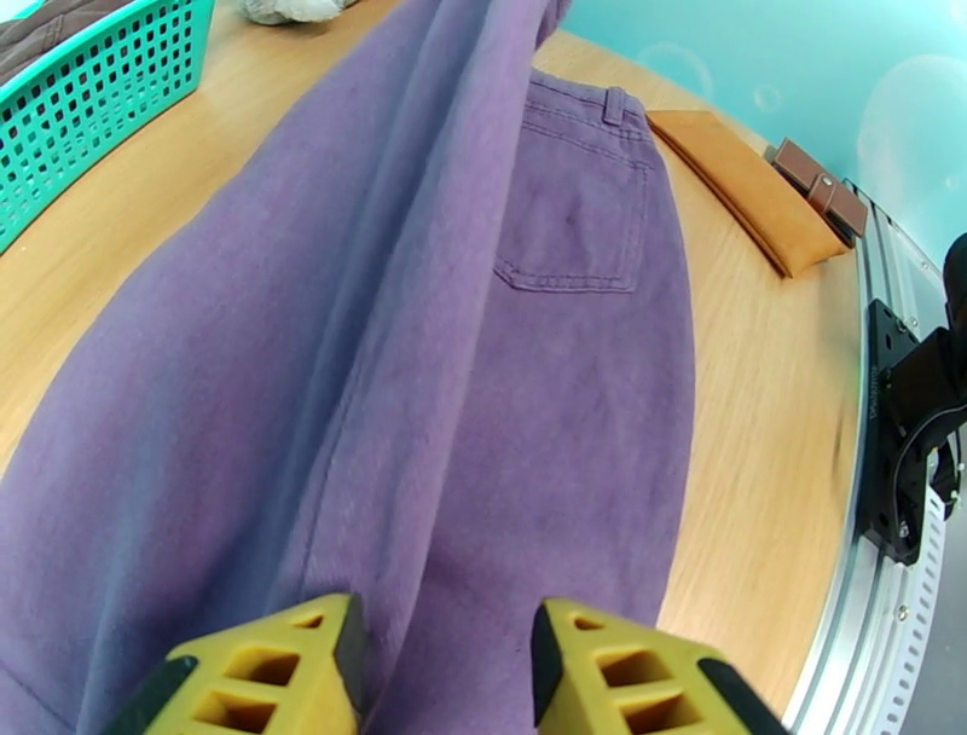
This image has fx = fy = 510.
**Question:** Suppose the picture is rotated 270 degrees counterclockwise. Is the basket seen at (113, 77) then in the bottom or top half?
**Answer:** top

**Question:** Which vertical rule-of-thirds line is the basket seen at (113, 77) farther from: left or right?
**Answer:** right

